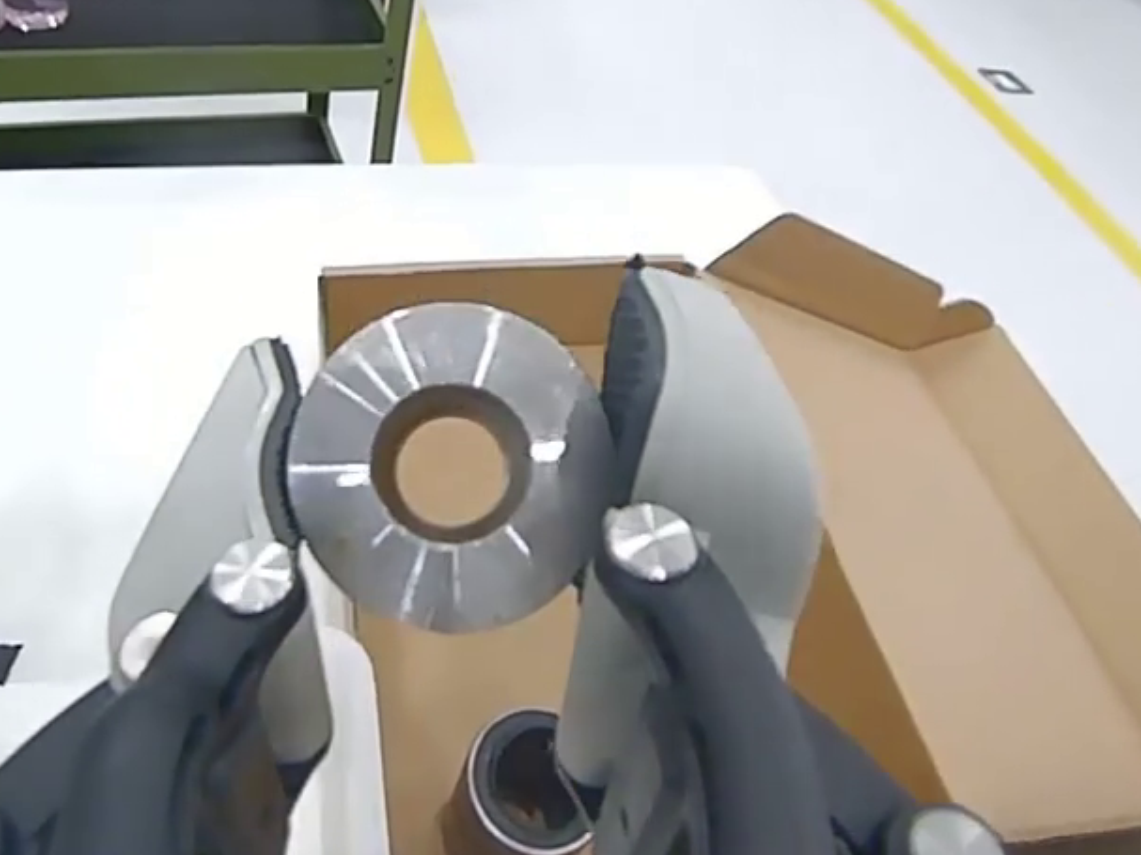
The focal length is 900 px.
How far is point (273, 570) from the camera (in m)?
0.089
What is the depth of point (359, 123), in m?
1.538
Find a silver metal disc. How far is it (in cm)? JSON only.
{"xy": [425, 363], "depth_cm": 11.4}
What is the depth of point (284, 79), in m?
1.001
